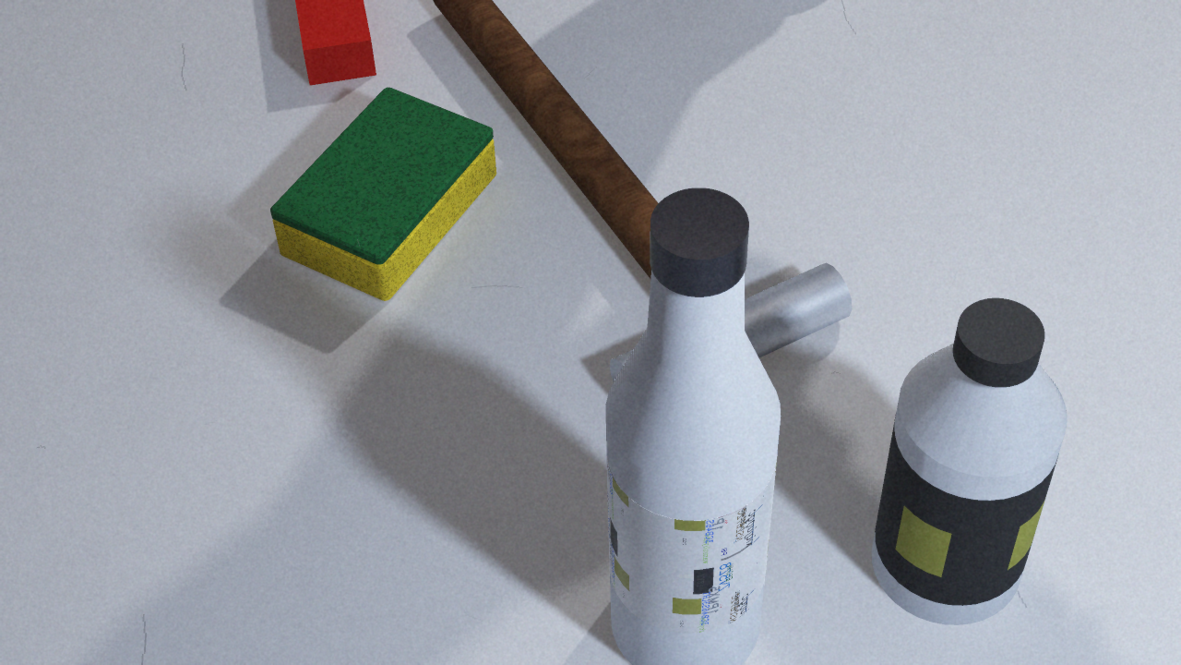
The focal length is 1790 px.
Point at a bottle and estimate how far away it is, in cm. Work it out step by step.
Pixel: (691, 450)
Edge pixels: (606, 426), (779, 426)
Apparent size = 779 - 606 = 173 px
Actual size ≈ 5.8 cm
Distance from the camera = focal length * actual size / apparent size = 1790 * 5.8 / 173 = 60.0 cm
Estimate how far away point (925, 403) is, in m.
0.645
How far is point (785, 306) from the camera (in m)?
0.792
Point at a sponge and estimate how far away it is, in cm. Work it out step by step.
Pixel: (385, 193)
Edge pixels: (316, 270), (451, 112)
Apparent size = sqrt((451 - 316)^2 + (270 - 112)^2) = 208 px
Actual size ≈ 10.2 cm
Distance from the camera = focal length * actual size / apparent size = 1790 * 10.2 / 208 = 87.8 cm
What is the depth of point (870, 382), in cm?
79.6
